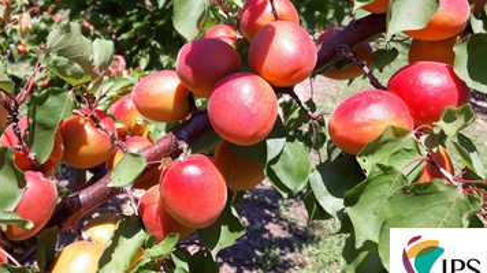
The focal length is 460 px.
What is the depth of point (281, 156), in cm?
36.7
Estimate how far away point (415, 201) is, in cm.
26.1
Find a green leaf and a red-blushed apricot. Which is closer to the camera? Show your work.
Green leaf: at (426, 210), depth ~ 26.0 cm
Red-blushed apricot: at (367, 119), depth ~ 30.8 cm
Comparison: 26.0 < 30.8
Answer: green leaf
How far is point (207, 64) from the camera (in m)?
0.34
